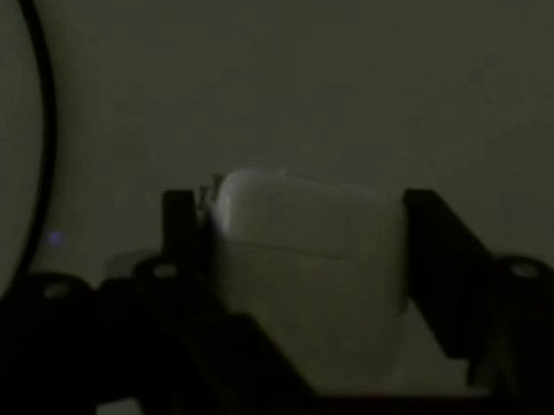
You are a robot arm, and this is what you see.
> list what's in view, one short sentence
A dark two-fingered gripper, a pale rounded block between its fingers, and a thin black cable on a plain grey surface.
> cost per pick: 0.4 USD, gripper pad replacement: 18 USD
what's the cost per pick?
0.4 USD
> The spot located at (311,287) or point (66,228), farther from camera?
Point (66,228)
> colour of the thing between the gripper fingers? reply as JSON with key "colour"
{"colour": "white"}
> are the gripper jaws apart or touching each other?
apart
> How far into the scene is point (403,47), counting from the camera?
20.6 cm
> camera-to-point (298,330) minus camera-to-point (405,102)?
-5.6 cm
